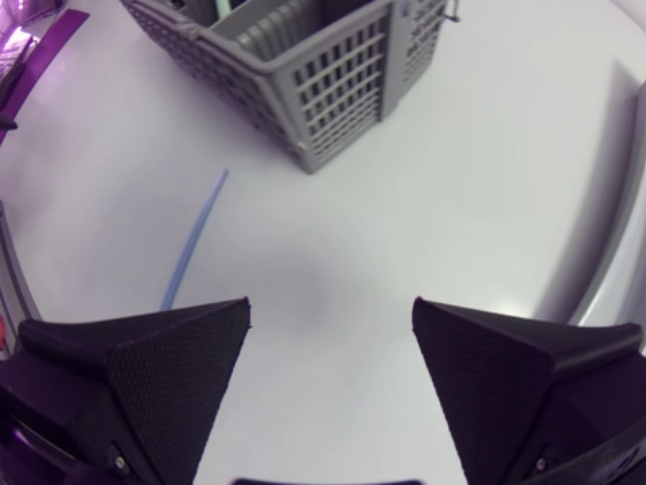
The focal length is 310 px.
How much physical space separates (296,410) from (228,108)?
235mm

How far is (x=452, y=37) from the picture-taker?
21.6cm

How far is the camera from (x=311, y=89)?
0.123 m

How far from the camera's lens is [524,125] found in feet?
0.641

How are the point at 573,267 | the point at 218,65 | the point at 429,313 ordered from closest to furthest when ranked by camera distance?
the point at 429,313, the point at 218,65, the point at 573,267

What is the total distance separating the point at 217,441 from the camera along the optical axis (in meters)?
0.186

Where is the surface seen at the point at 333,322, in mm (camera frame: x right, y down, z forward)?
(6, 51, 192)

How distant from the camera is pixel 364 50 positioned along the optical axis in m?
0.119

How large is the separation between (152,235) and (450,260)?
222 mm

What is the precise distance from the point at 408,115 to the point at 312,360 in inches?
7.32

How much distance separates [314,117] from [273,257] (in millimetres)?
98

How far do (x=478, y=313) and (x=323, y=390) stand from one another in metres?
0.139

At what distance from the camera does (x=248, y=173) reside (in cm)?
21.6

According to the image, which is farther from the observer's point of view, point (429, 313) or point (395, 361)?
point (395, 361)

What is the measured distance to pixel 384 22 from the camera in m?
0.109

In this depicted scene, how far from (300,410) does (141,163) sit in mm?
237

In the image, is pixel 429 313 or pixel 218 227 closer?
pixel 429 313

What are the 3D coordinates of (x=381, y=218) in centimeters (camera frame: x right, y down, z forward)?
(3.8, -1.5, 19.8)

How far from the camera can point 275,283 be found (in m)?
0.200

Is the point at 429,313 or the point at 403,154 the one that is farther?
the point at 403,154

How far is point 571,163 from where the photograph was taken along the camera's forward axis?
18.5cm

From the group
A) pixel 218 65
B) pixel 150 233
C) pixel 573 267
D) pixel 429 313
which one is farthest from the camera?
pixel 150 233

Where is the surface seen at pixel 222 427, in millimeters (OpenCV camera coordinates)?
(-75, 137, 187)
